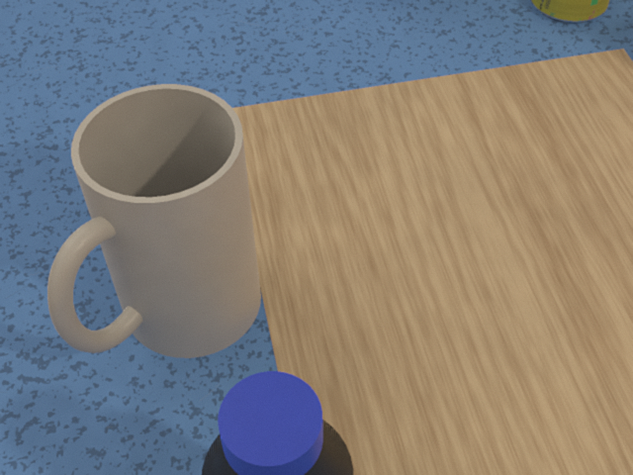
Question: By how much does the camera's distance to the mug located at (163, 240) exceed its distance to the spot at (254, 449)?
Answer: 102 mm.

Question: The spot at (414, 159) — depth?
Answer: Roughly 486 mm.

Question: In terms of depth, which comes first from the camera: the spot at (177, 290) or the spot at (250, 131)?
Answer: Going with the spot at (177, 290).

